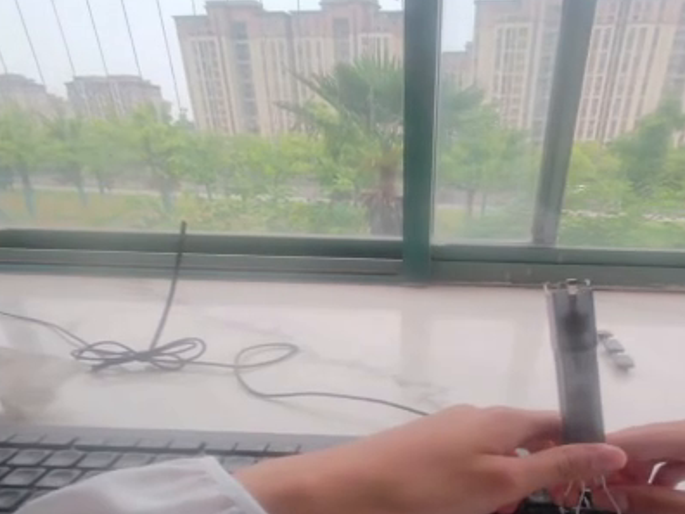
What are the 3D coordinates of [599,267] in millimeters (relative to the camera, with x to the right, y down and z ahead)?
(391, 13, 796)

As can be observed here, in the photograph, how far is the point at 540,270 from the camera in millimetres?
804

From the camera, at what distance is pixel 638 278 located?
785 mm

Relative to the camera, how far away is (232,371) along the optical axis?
0.474 m

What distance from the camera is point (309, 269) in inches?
34.93

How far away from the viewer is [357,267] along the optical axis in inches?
34.31

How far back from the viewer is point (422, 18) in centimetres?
73.0

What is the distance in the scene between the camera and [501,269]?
0.814 metres

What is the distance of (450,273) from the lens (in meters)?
0.806

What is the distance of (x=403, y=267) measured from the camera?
823mm
